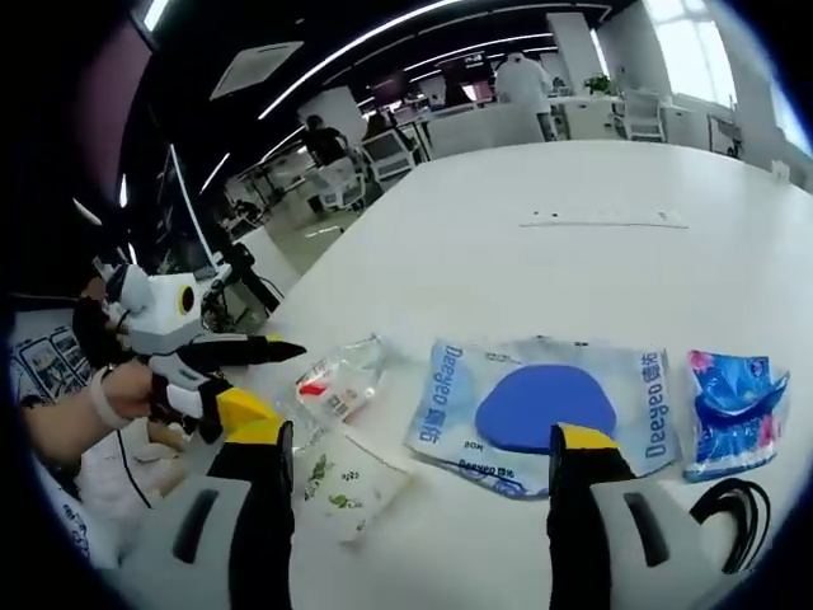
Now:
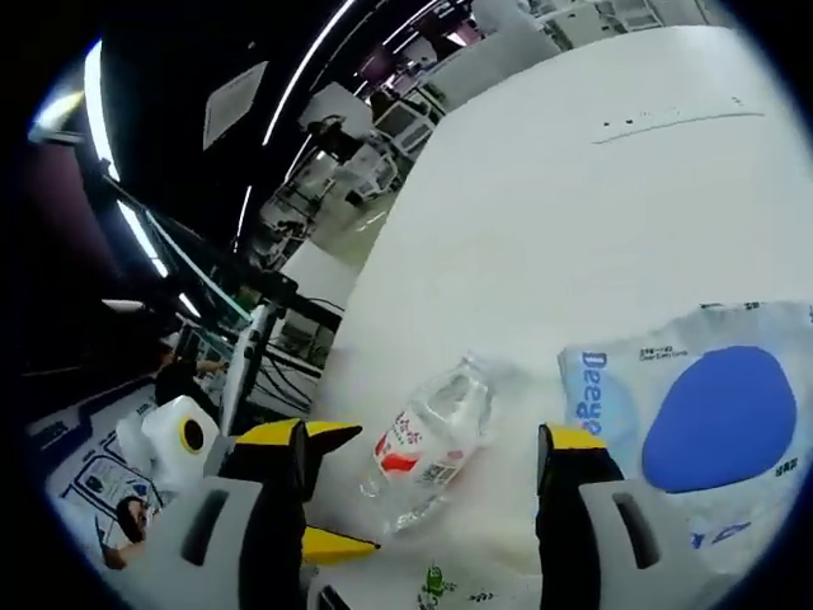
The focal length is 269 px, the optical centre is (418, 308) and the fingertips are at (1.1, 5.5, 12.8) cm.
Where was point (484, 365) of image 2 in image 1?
[384, 341]
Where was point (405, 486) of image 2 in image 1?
[312, 407]
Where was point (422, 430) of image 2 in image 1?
[333, 370]
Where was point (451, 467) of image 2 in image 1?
[346, 403]
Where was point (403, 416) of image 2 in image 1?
[323, 360]
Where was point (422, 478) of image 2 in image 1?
[325, 404]
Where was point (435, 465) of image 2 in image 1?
[336, 396]
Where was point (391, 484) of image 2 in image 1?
[302, 405]
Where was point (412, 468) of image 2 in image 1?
[321, 394]
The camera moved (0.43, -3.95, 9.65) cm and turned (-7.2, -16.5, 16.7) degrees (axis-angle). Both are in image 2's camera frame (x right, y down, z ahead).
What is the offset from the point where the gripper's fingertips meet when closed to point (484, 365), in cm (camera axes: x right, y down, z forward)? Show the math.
Same point in image 1: (384, 341)
Lens distortion: small
With the camera's turn undone = (384, 341) rotated by (7.2, 16.5, -16.7) degrees = (467, 304)
Parallax in y = 304 - 365 = -61 px
Pixels from centre = 304 - 308 = -4 px
Depth = (focal length * move down - pixels from centre * move ahead) / parallax = (269 * (-3.95) - (-4) * 9.65) / (-61) = (-1062.55 - (-38.6)) / (-61) = -1023.95 / (-61) = 16.8 cm
Right of the camera: about 4.2 cm
Down from the camera: about 3.7 cm
From the fingertips = (right, down, depth) - fingertips = (4.2, 3.7, 16.8) - (1.1, 5.5, 12.8) = (3.1, -1.8, 4.0) cm
Between the fingers? no
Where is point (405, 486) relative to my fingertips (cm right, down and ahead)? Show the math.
Same point in image 1: (312, 407)
Lens distortion: too large to triangulate
Depth: about 14.5 cm
Right of the camera: about -0.8 cm
Down from the camera: about 11.4 cm
From the fingertips = (right, down, depth) - fingertips = (-0.8, 11.4, 14.5) - (1.1, 5.5, 12.8) = (-1.9, 5.9, 1.7) cm
Between the fingers? no
